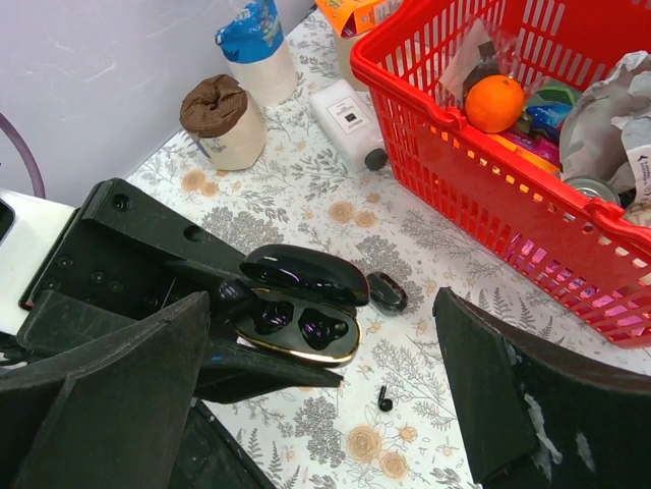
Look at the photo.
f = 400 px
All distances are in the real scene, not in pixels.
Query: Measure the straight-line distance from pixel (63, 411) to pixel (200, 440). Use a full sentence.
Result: The distance separating pixel (63, 411) and pixel (200, 440) is roughly 0.522 meters.
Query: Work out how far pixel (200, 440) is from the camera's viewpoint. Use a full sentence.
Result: Looking through the camera, pixel (200, 440) is about 0.522 meters away.
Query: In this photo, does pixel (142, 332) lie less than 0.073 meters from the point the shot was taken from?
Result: Nope.
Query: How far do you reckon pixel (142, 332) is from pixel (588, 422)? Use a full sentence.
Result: Pixel (588, 422) lies at a distance from pixel (142, 332) of about 0.096 meters.
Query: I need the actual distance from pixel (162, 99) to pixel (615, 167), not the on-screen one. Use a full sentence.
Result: The distance separating pixel (162, 99) and pixel (615, 167) is roughly 0.761 meters.
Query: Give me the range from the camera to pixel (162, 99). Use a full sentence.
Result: Seen from the camera, pixel (162, 99) lies at a depth of 0.768 meters.
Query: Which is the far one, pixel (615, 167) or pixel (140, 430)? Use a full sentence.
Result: In this photo, of pixel (615, 167) and pixel (140, 430), the more distant one is pixel (615, 167).
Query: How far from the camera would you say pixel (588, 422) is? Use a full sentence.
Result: The range from the camera to pixel (588, 422) is 0.062 meters.
